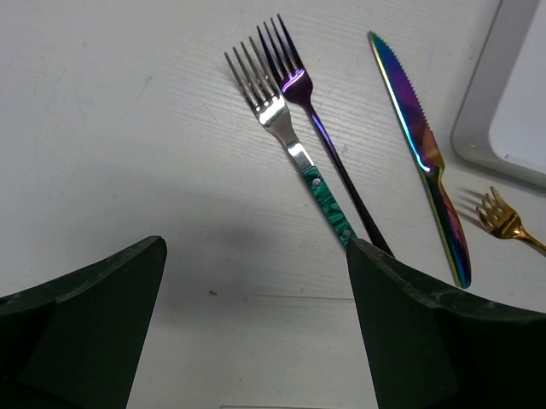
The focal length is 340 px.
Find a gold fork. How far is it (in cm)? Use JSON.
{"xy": [501, 221], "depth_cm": 27.2}
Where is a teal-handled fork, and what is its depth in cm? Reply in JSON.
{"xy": [264, 98], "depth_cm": 24.7}
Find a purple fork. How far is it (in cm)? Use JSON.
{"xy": [288, 72], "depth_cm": 24.5}
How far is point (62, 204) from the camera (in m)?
0.25
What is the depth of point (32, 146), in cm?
24.3
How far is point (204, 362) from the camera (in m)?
0.28
